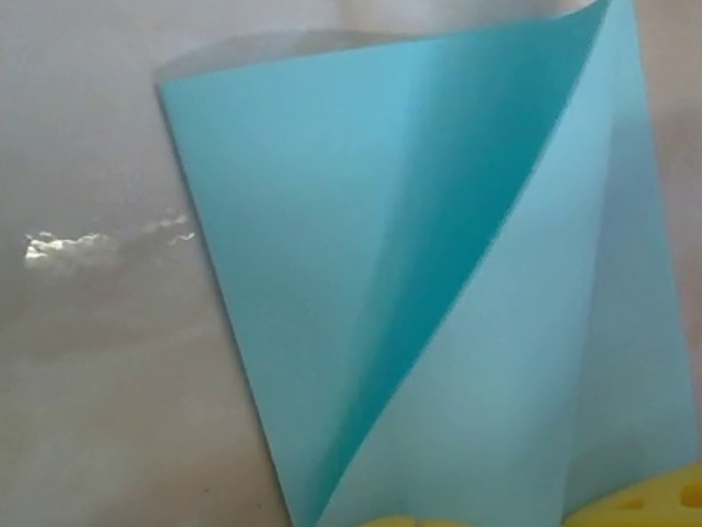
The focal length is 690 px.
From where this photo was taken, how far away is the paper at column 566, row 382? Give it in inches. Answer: 4.2 inches or so.
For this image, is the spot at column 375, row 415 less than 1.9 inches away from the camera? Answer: no
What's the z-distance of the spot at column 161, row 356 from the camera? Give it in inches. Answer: Its depth is about 3.3 inches.
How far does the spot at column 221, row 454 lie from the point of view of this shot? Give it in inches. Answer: It's about 3.4 inches away.
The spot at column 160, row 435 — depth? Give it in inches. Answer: Estimated at 3.3 inches.
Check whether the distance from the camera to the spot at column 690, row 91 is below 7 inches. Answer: yes
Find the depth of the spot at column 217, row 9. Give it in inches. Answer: The camera is 3.3 inches from the spot at column 217, row 9.
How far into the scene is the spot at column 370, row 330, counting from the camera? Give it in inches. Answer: The spot at column 370, row 330 sits about 3.8 inches away.
